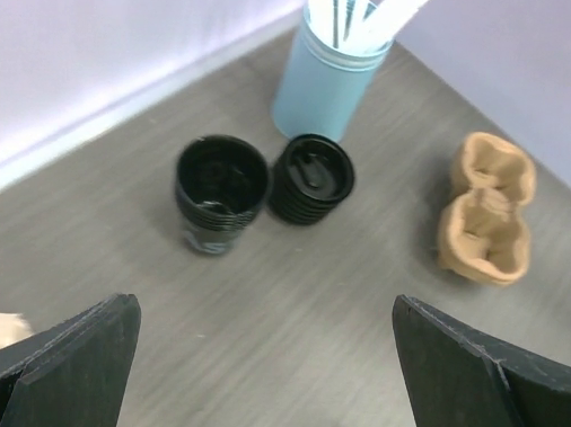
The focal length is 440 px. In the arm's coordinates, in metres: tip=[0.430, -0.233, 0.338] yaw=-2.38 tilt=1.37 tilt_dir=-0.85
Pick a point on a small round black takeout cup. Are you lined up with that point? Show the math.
Small round black takeout cup: pixel (222, 186)
Spot straight below the gripper: (203, 423)
Gap right in the picture: about 0.000 m
Gap up in the picture: about 0.226 m
Picture right, in the arm's axes = (cos(yaw), sin(yaw)) = (cos(-2.38), sin(-2.38)) = (-0.724, -0.690)
Picture up, in the arm's axes = (-sin(yaw), cos(yaw)) = (0.690, -0.724)
Move = gap right * picture right + gap up * picture up = 0.000 * (-0.724, -0.690) + 0.226 * (0.690, -0.724) = (0.156, -0.164) m
Target = tip + move = (0.430, -0.233) + (0.156, -0.164) = (0.586, -0.397) m
Distance to move = sqrt(0.156^2 + (-0.164)^2) = 0.226 m
Lined up (within 0.02 m)? 0.226 >= 0.02, so no
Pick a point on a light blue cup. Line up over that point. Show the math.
Light blue cup: pixel (325, 80)
Spot straight below the gripper: (203, 423)
Gap right in the picture: about 0.105 m
Gap up in the picture: about 0.354 m
Picture right, in the arm's axes = (cos(yaw), sin(yaw)) = (cos(-2.38), sin(-2.38)) = (-0.724, -0.690)
Picture up, in the arm's axes = (-sin(yaw), cos(yaw)) = (0.690, -0.724)
Move = gap right * picture right + gap up * picture up = 0.105 * (-0.724, -0.690) + 0.354 * (0.690, -0.724) = (0.168, -0.329) m
Target = tip + move = (0.430, -0.233) + (0.168, -0.329) = (0.598, -0.562) m
Distance to move = sqrt(0.168^2 + (-0.329)^2) = 0.369 m
Lined up to begin with (within 0.02 m)? 0.369 >= 0.02, so no
